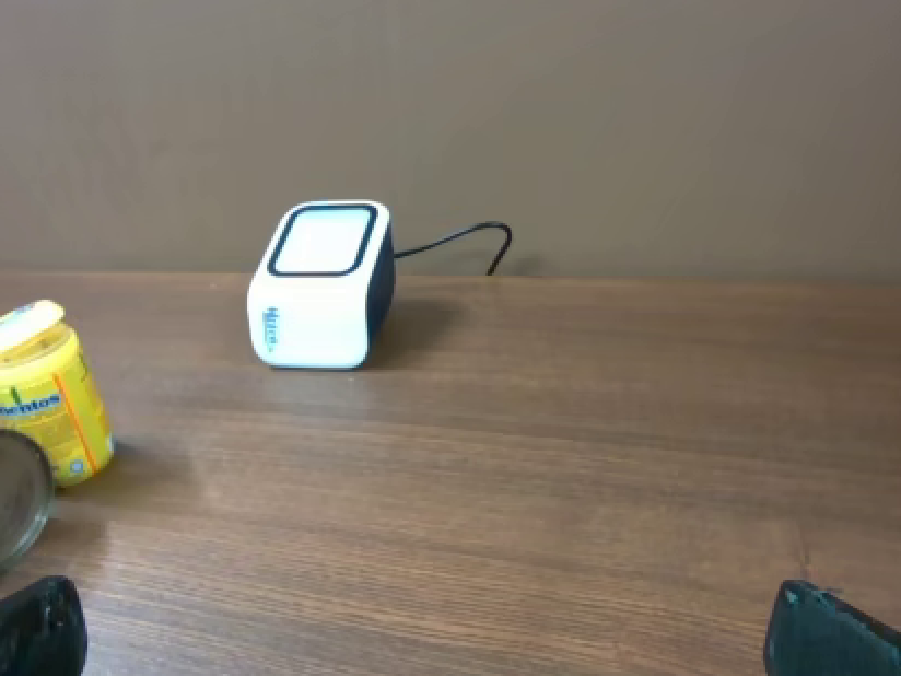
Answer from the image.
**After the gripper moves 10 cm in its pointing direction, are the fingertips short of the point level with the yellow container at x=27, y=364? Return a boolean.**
True

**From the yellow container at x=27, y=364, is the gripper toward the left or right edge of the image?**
Right.

